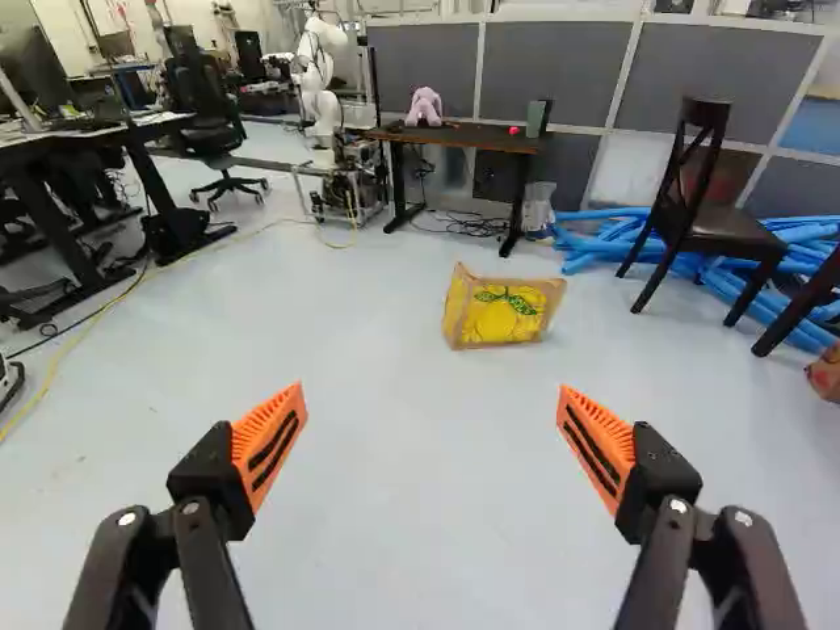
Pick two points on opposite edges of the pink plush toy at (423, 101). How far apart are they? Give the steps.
True size: about 22.0 cm
Edges: (423, 87), (423, 124)
Apparent size = 124 - 87 = 37 px
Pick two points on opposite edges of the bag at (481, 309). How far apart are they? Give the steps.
True size: about 46.4 cm
Edges: (444, 304), (551, 320)
Apparent size = sqrt((551 - 444)^2 + (320 - 304)^2) = 108 px
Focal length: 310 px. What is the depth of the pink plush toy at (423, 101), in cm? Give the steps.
Depth = focal length * true size / apparent size = 310 * 22.0 / 37 = 184.3 cm
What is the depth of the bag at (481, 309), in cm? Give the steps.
Depth = focal length * true size / apparent size = 310 * 46.4 / 108 = 133.2 cm
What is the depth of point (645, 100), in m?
1.74
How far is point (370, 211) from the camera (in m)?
2.37
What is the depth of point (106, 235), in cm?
234.9
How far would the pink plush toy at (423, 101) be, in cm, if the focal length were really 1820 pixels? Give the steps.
Depth = focal length * true size / apparent size = 1820 * 22.0 / 37 = 1082.2 cm
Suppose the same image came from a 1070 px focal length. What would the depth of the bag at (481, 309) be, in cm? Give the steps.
Depth = focal length * true size / apparent size = 1070 * 46.4 / 108 = 459.7 cm
